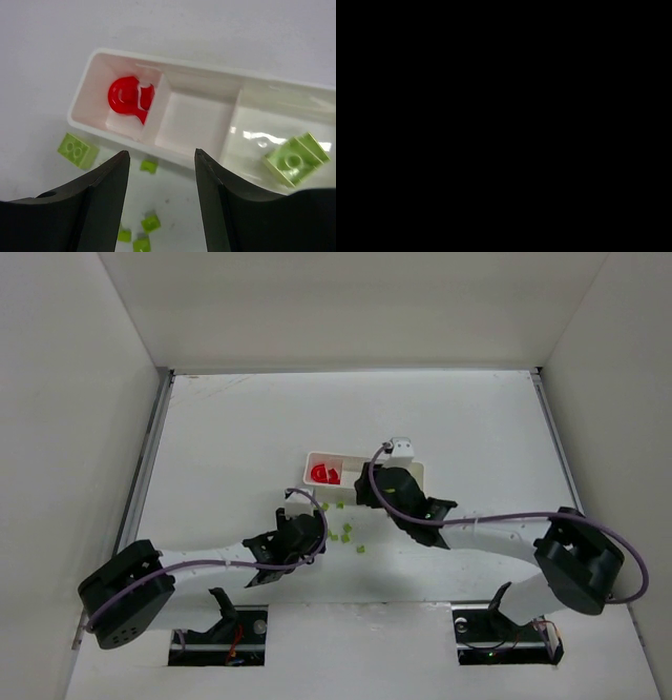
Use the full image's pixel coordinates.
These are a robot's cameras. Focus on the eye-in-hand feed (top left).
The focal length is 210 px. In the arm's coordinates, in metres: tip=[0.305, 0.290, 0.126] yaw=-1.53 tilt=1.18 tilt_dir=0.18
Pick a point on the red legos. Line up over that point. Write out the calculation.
Red legos: pixel (127, 97)
Spot straight below the gripper: (177, 160)
Error right in the image ≈ -0.074 m
Error up in the image ≈ 0.088 m
Image right, in the arm's axes = (cos(yaw), sin(yaw)) = (cos(-1.53), sin(-1.53)) = (0.041, -0.999)
Image up, in the arm's axes = (-sin(yaw), cos(yaw)) = (0.999, 0.041)
Move = error right * image right + error up * image up = -0.074 * (0.041, -0.999) + 0.088 * (0.999, 0.041) = (0.085, 0.078) m
Goal = tip + move = (0.305, 0.290) + (0.085, 0.078) = (0.390, 0.368) m
Length of the move = sqrt(0.085^2 + 0.078^2) = 0.115 m
Lined up before moving (within 0.02 m)? 0.115 >= 0.02, so no
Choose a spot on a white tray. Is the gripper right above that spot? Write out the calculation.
White tray: pixel (210, 70)
Spot straight below the gripper: (177, 160)
Error right in the image ≈ 0.034 m
Error up in the image ≈ 0.082 m
Image right, in the arm's axes = (cos(yaw), sin(yaw)) = (cos(-1.53), sin(-1.53)) = (0.041, -0.999)
Image up, in the arm's axes = (-sin(yaw), cos(yaw)) = (0.999, 0.041)
Move = error right * image right + error up * image up = 0.034 * (0.041, -0.999) + 0.082 * (0.999, 0.041) = (0.083, -0.031) m
Goal = tip + move = (0.305, 0.290) + (0.083, -0.031) = (0.388, 0.259) m
Length of the move = sqrt(0.083^2 + (-0.031)^2) = 0.089 m
Lined up (within 0.02 m)? 0.089 >= 0.02, so no
